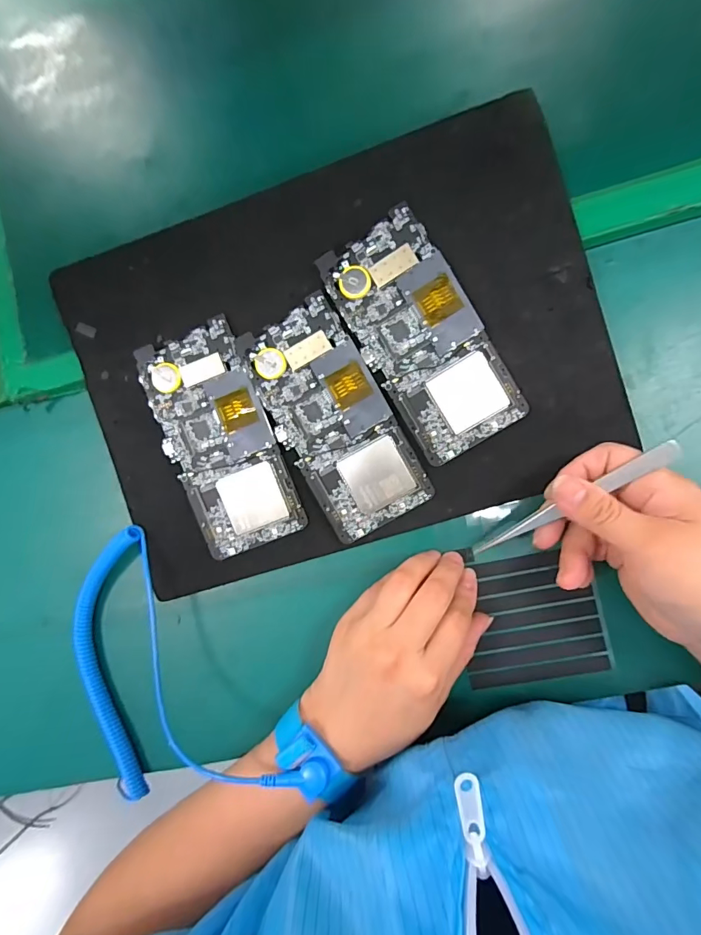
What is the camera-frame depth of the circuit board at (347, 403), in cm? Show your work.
Opposite edges: (276, 323), (390, 521)
Physical size across the view ≈ 15.1 cm
Size in pixels = √((390 - 276)² + (521 - 323)²) = 228 px
Focal length ≈ 440 px
Distance = focal length × physical size / size in pixels = 440 × 15.1 / 228 = 29.1 cm
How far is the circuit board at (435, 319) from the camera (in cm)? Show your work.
Opposite edges: (363, 239), (483, 441)
Physical size across the view ≈ 15.2 cm
Size in pixels = √((483 - 363)² + (441 - 239)²) = 235 px
Distance = focal length × physical size / size in pixels = 440 × 15.2 / 235 = 28.5 cm
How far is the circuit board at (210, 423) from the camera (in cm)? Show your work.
Opposite edges: (178, 340), (259, 545)
Physical size across the view ≈ 15.2 cm
Size in pixels = √((259 - 178)² + (545 - 340)²) = 220 px
Distance = focal length × physical size / size in pixels = 440 × 15.2 / 220 = 30.4 cm
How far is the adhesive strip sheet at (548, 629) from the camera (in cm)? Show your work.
Opposite edges: (468, 666), (612, 666)
Physical size across the view ≈ 9.8 cm
Size in pixels = 612 - 468 = 144 px
Distance = focal length × physical size / size in pixels = 440 × 9.8 / 144 = 29.9 cm
